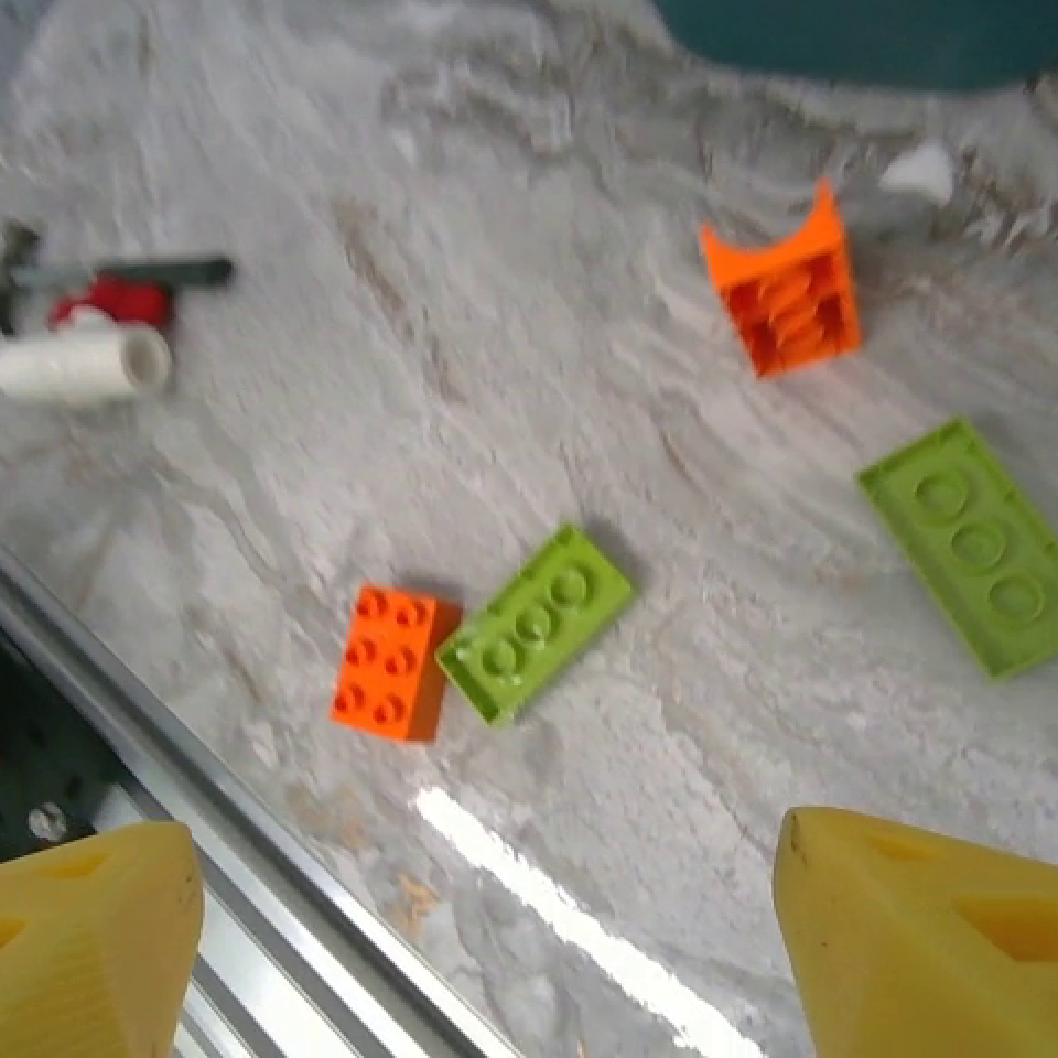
(1) If something were placed exactly halfway between the oblong green brick at 534,622 and the white cylinder at 82,364, would it appear to the right of the oblong green brick at 534,622?
Solution: no
(2) Which side border of the image, right or left, has less space between it and the flat green plate at 986,549?
Solution: right
(3) Suppose the camera faces due south. Is the overturned orange brick at 783,298 on the east or west side of the oblong green brick at 534,622?
Solution: west
(4) In the horizontal range covered by the white cylinder at 82,364 and the overturned orange brick at 783,298, is the white cylinder at 82,364 at the right or left end?
Solution: left
